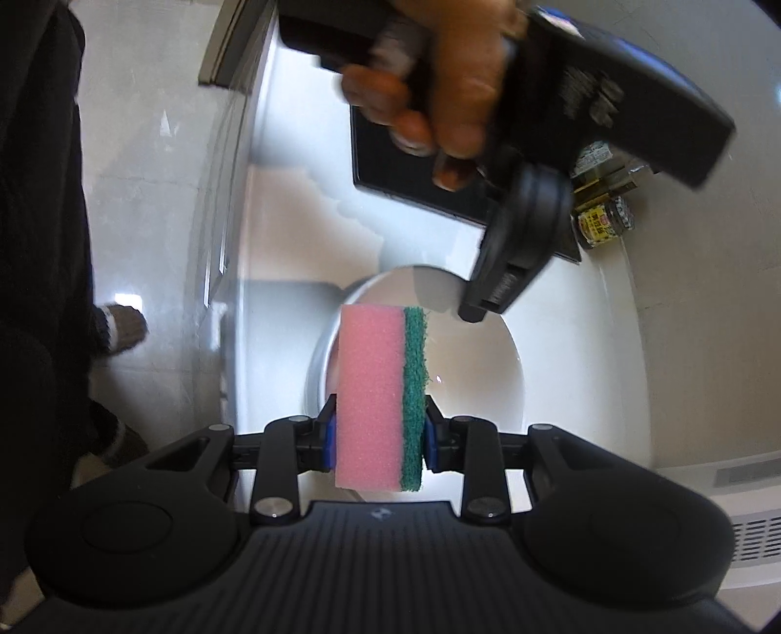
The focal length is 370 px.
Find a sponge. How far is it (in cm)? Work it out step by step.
Location: (380, 390)
Edges: (379, 490), (384, 305)
Size in pixels = √((384 - 379)² + (490 - 305)²) = 185 px
Actual size ≈ 6.6 cm
Distance from the camera = focal length · actual size / size in pixels = 370 · 6.6 / 185 = 13.2 cm
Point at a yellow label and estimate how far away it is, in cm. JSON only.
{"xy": [598, 229], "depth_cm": 53.2}
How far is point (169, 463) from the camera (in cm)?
7.0
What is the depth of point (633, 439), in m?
0.498
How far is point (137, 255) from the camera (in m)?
0.948
